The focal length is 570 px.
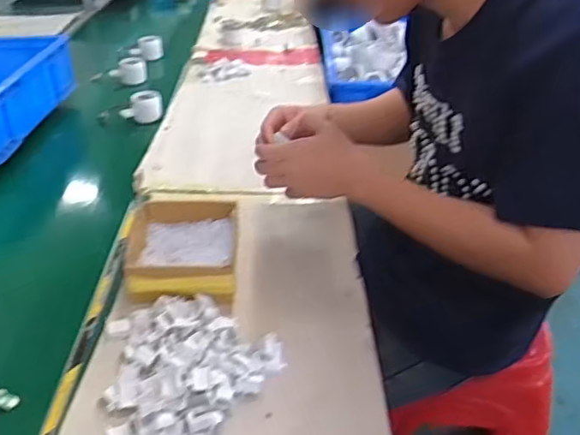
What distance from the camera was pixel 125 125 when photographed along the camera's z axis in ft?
4.17

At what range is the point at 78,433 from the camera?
55.0 centimetres

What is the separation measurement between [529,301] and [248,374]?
40.0 centimetres

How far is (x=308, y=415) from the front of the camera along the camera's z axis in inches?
22.82

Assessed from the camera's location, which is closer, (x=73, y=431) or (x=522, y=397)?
(x=73, y=431)

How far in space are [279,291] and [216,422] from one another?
212mm

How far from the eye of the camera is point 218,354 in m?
0.61

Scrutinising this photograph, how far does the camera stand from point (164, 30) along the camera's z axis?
2.47m

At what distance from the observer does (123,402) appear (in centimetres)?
57.5

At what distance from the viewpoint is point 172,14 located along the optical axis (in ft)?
7.99

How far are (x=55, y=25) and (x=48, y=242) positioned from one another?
134.7cm

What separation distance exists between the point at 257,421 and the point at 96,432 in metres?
0.16

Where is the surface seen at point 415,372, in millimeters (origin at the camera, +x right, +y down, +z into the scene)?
(186, 230, 853)

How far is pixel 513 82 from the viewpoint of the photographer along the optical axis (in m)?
0.64

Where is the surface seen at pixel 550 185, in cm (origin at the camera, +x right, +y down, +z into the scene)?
(30.2, -3.7, 67.0)

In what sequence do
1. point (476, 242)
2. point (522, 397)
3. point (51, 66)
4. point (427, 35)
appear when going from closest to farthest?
point (476, 242) → point (427, 35) → point (522, 397) → point (51, 66)

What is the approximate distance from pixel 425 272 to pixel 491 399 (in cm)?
28.5

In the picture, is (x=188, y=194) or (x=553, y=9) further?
(x=188, y=194)

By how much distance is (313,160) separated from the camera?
76.1 centimetres

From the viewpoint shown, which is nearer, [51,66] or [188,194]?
[188,194]

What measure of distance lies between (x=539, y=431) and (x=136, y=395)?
0.71 meters

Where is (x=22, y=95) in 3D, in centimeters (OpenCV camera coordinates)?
(-52.6, -24.0, 110.8)

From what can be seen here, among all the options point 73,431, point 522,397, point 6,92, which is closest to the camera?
point 73,431
